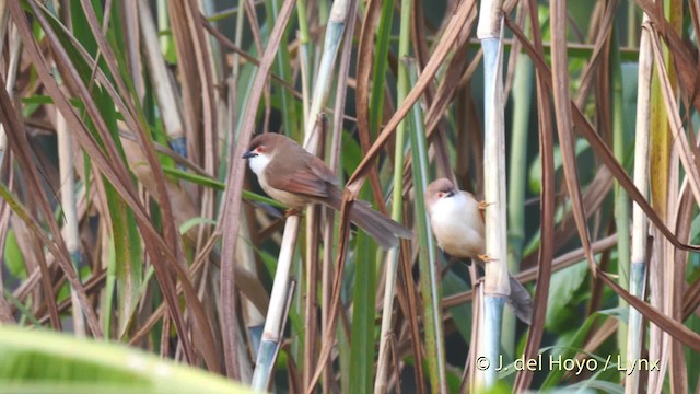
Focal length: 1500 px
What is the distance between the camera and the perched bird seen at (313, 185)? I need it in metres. 1.35
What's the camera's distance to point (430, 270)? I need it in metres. 1.26
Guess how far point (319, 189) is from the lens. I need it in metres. 1.34
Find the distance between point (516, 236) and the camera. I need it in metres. 1.58
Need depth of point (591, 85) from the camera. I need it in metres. 1.45
